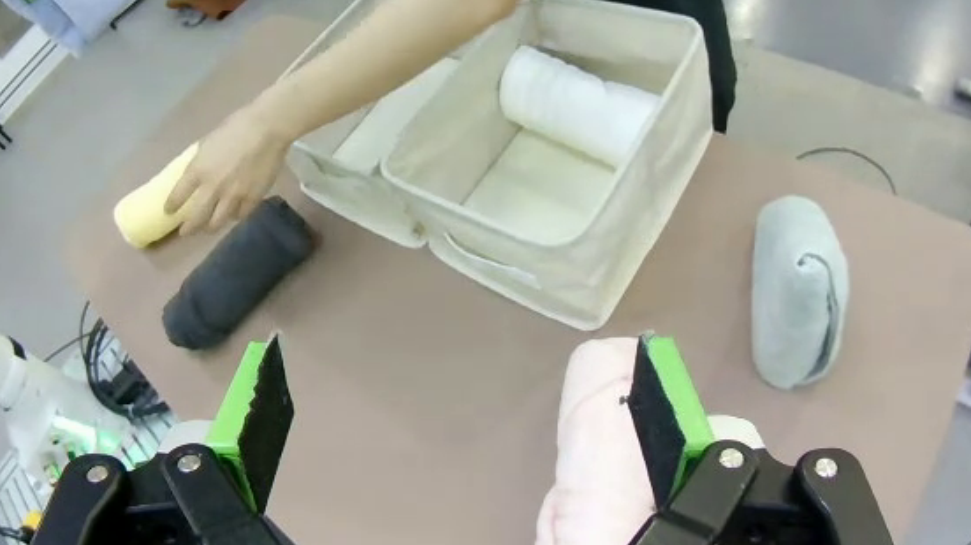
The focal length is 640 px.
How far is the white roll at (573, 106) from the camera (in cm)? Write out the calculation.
Real size ~ 8.1 cm
Endpoints: (559, 142), (587, 72)
Size in pixels = sqrt((587 - 559)**2 + (142 - 72)**2) = 75 px
Distance from the camera = focal length * real size / size in pixels = 640 * 8.1 / 75 = 69.1 cm
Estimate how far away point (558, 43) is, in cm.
70.7
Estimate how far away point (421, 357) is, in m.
0.619
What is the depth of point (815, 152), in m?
1.578
